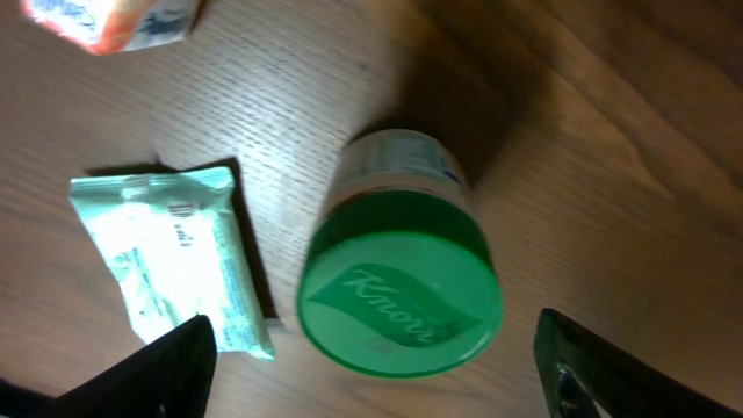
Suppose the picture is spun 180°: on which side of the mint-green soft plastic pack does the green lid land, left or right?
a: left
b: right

a

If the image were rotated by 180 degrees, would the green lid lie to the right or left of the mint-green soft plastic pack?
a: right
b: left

b

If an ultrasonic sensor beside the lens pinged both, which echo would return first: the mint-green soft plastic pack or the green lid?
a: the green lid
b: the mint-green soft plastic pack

a

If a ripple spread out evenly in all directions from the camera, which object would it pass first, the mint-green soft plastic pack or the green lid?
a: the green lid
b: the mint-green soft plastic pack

a

